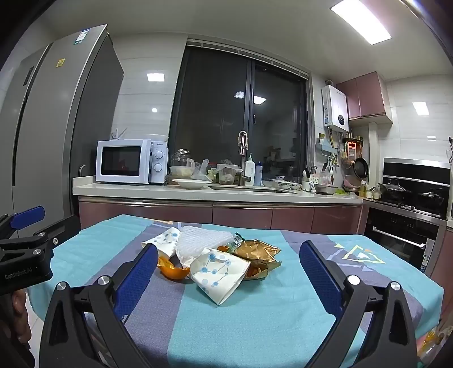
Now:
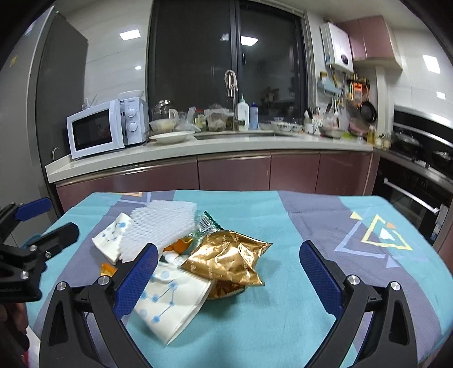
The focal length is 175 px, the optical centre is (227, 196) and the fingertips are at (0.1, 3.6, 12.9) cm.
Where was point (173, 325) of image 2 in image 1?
[227, 286]
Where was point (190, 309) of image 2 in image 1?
[238, 276]
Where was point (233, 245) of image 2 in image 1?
[260, 245]
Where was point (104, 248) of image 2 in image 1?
[161, 248]
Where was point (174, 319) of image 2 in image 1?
[229, 282]
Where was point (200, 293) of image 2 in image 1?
[244, 267]
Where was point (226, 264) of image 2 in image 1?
[257, 254]
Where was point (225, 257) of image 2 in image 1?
[256, 251]
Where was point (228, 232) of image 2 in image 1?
[256, 240]
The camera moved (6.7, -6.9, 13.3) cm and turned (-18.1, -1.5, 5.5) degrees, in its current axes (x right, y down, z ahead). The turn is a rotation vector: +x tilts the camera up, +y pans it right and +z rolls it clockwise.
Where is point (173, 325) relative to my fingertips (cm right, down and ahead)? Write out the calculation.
In image 1: (227, 286)
Lens distortion: too large to triangulate
Depth by eye: about 12.4 cm
Right of the camera: about -5.1 cm
Down from the camera: about 12.0 cm
Offset = (right, down, depth) - fingertips = (-5.1, 12.0, 12.4) - (0.1, 3.6, 12.9) = (-5.2, 8.4, -0.5) cm
Between the fingers? no
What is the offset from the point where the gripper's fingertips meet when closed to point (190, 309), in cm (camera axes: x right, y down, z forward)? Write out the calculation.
In image 1: (238, 276)
Lens distortion: too large to triangulate
Depth by eye: about 13.5 cm
Right of the camera: about -3.5 cm
Down from the camera: about 10.6 cm
Offset = (right, down, depth) - fingertips = (-3.5, 10.6, 13.5) - (0.1, 3.6, 12.9) = (-3.6, 7.0, 0.6) cm
Between the fingers? no
